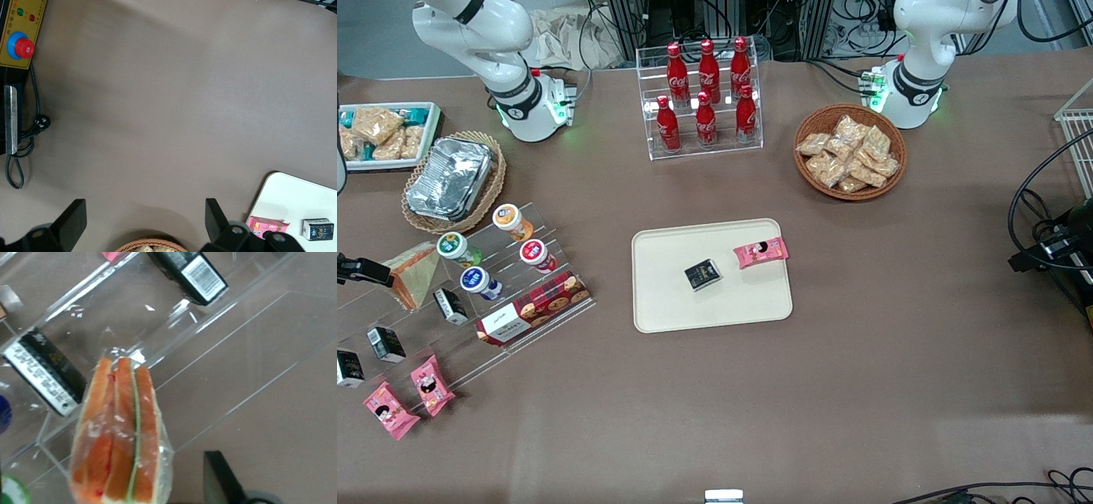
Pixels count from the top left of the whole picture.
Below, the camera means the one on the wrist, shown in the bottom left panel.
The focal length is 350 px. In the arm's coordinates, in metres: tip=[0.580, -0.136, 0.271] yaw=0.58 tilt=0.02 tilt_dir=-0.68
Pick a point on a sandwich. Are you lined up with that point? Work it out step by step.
Sandwich: pixel (121, 457)
Spot straight below the gripper: (112, 401)
Error right in the picture ≈ 0.006 m
Error up in the picture ≈ -0.020 m
Picture right, in the arm's axes = (cos(yaw), sin(yaw)) = (cos(0.58), sin(0.58)) = (0.836, 0.548)
Picture up, in the arm's axes = (-sin(yaw), cos(yaw)) = (-0.548, 0.836)
Move = error right × picture right + error up × picture up = 0.006 × (0.836, 0.548) + (-0.020) × (-0.548, 0.836) = (0.016, -0.013) m
Goal = tip + move = (0.580, -0.136) + (0.016, -0.013) = (0.596, -0.149) m
Length of the move = √(0.016² + (-0.013)²) = 0.021 m
Lined up (within 0.02 m)? 0.021 ≥ 0.02, so no
